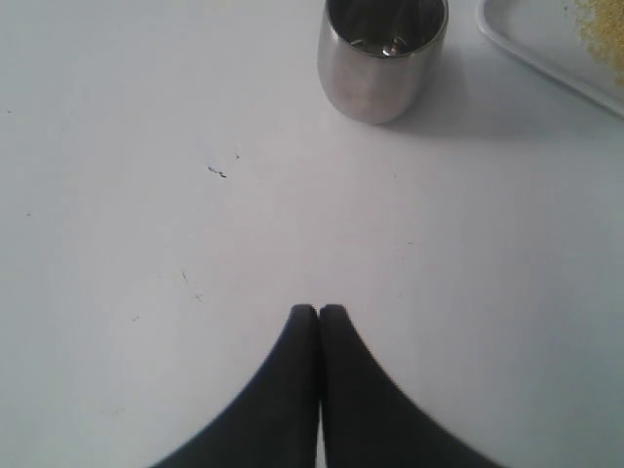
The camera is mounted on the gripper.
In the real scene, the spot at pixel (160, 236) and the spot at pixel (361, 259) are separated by 125 mm, point to point.
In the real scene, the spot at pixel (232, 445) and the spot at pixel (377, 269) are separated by 234 mm, point to point.
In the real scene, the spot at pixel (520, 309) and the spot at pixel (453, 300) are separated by 38 mm, point to point.
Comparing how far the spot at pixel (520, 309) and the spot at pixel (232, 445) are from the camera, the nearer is the spot at pixel (232, 445).
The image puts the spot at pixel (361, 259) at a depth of 294 mm.
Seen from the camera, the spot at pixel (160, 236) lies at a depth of 297 mm.
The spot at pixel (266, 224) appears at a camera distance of 301 mm.
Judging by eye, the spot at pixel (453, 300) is 285 mm from the camera.
